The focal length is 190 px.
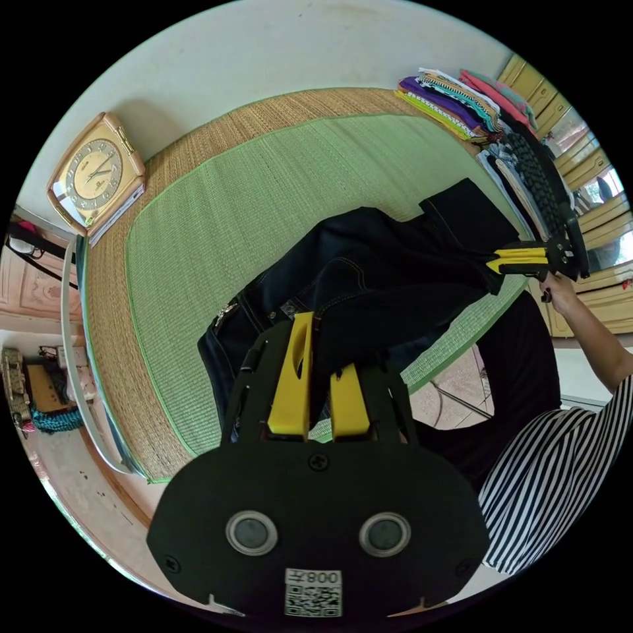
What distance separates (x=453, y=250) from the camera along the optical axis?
0.257 m

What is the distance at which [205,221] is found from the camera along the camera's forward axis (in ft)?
0.907

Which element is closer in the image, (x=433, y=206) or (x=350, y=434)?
(x=350, y=434)

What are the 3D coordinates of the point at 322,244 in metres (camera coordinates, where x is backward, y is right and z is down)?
(-0.256, 0.003, -0.112)

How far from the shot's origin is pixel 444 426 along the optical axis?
2.464ft

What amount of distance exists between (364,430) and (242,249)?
0.302 meters

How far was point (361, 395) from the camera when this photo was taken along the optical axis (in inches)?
2.91

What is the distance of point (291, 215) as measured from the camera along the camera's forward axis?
278mm

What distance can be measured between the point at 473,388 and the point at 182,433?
3.982 ft

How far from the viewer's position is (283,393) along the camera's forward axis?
0.073 meters

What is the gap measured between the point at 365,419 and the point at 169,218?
0.471 m

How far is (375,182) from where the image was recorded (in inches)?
11.27

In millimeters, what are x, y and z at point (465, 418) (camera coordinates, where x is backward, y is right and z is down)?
(-748, 798, 526)

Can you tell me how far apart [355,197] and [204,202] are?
0.960ft

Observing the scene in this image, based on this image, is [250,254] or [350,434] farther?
[250,254]

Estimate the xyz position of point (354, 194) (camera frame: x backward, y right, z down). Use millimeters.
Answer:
(-283, 60, -230)

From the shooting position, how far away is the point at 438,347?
0.877ft

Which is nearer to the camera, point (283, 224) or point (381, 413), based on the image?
point (381, 413)

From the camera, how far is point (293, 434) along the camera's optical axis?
0.200 ft

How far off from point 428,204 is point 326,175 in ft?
0.651

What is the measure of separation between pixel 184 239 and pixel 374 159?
16.39 inches
